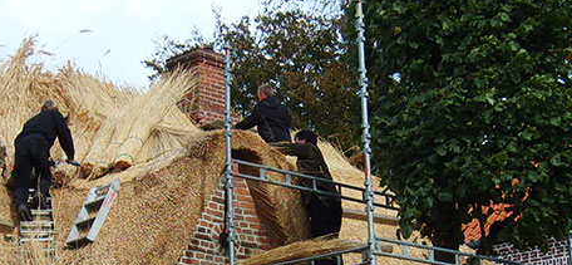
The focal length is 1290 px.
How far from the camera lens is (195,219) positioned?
12.1m

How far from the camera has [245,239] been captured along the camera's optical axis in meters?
12.6

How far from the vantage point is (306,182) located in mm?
13082

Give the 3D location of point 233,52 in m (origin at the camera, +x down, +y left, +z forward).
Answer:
(-1.66, 1.08, 26.68)

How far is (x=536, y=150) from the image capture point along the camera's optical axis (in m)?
11.4

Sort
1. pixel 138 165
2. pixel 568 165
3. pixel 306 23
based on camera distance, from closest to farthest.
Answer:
pixel 568 165 < pixel 138 165 < pixel 306 23

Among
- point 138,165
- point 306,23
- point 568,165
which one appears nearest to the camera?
point 568,165

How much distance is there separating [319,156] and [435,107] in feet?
5.52

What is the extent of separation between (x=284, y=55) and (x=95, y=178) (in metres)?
13.0

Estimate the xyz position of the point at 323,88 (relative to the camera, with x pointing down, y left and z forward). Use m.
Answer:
(-0.83, -0.70, 24.42)

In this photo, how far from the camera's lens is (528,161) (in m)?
11.5

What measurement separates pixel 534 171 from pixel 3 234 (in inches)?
209

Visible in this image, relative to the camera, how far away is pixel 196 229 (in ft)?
40.0

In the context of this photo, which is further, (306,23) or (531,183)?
(306,23)

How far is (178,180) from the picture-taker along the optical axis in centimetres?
1222

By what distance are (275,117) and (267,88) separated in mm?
320

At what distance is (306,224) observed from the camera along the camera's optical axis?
1303 cm

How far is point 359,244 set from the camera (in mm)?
11316

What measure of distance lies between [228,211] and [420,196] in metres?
1.76

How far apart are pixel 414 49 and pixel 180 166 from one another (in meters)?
2.49

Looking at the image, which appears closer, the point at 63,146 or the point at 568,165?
the point at 568,165

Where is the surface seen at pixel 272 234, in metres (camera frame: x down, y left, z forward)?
(1.01, 0.13, 12.78)

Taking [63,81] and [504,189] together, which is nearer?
[504,189]
